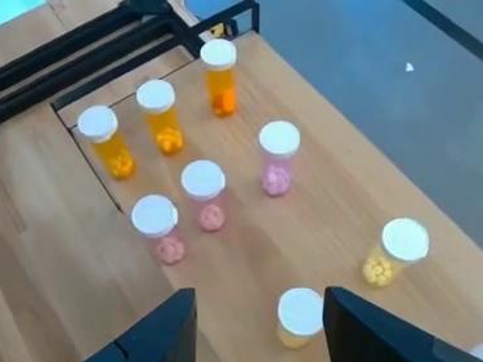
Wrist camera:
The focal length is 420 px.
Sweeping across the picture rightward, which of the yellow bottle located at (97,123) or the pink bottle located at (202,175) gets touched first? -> the yellow bottle
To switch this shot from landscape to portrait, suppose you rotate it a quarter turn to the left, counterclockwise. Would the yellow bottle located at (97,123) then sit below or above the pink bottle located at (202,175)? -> below
